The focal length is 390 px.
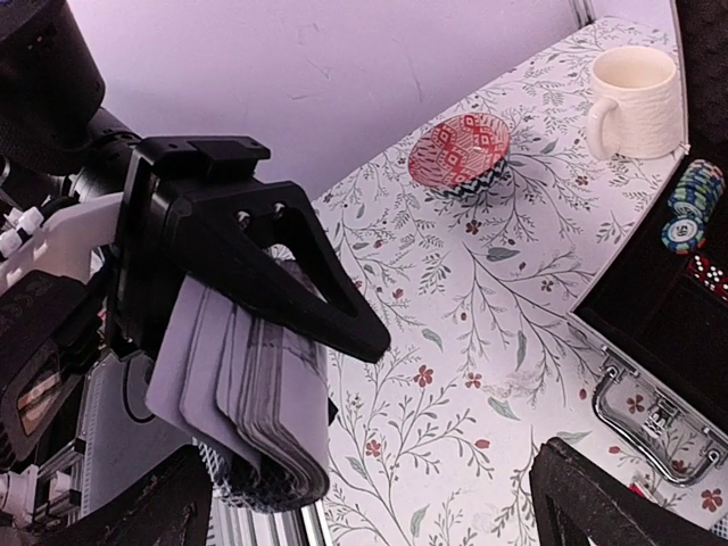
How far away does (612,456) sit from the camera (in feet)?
0.685

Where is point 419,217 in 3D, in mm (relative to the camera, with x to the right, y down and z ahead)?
(62, -62, 443)

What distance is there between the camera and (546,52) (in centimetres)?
50.3

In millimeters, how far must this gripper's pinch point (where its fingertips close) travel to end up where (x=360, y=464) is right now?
245

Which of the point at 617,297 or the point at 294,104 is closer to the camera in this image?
the point at 617,297

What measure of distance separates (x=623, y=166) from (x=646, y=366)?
224 millimetres

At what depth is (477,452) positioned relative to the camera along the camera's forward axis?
26.6 cm

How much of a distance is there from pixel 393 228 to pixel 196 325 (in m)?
0.374

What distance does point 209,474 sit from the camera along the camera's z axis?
0.308 ft

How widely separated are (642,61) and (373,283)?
38.4cm

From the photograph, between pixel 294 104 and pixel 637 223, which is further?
pixel 294 104

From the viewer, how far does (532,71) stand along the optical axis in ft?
1.611

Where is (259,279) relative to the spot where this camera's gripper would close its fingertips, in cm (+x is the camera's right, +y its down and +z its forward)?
(-3.2, -5.0, 1.8)

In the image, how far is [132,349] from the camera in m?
0.150

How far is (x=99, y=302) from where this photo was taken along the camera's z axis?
0.094m

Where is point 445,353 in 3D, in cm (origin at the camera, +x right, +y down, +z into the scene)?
(7.0, 7.2, 33.0)

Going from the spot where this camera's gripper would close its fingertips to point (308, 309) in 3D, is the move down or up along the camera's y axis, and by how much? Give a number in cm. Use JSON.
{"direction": "up", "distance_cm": 4.1}

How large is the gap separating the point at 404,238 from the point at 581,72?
0.352 m

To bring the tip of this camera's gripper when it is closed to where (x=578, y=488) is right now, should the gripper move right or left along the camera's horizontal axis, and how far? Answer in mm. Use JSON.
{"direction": "right", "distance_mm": 46}

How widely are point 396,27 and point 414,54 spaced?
0.053m

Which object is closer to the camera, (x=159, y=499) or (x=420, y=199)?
(x=159, y=499)

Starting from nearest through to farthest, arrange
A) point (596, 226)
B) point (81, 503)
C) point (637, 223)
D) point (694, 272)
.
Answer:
point (694, 272) < point (637, 223) < point (596, 226) < point (81, 503)

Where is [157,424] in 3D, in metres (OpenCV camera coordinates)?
(-0.309, 0.228, 0.489)

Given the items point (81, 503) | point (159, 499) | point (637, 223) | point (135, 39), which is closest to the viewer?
point (159, 499)

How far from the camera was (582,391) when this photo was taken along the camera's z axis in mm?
247

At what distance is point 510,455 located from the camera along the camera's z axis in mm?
250

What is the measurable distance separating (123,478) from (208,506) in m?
0.565
